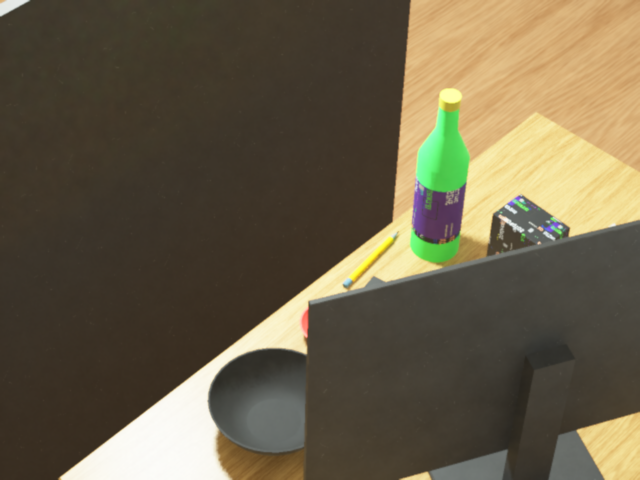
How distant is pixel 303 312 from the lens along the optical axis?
7.288 feet

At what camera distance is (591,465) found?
2.054 meters

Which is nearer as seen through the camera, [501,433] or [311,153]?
[501,433]

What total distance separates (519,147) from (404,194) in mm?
1097

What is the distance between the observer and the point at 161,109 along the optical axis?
7.506 ft

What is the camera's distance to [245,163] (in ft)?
8.335

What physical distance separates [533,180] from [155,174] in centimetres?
60.9

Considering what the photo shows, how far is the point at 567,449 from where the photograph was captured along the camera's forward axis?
2.072 metres

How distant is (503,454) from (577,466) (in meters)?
0.100

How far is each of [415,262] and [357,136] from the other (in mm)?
511

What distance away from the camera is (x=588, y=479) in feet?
6.687

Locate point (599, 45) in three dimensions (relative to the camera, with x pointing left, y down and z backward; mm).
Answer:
(-738, -514, -4016)

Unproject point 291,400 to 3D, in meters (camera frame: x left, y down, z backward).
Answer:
(0.040, 0.224, -2.126)

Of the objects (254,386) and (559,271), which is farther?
(254,386)

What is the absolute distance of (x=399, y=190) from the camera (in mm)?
3611

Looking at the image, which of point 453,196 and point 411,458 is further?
point 453,196

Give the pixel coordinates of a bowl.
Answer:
[261, 400]

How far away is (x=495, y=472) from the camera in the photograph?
2.043 meters
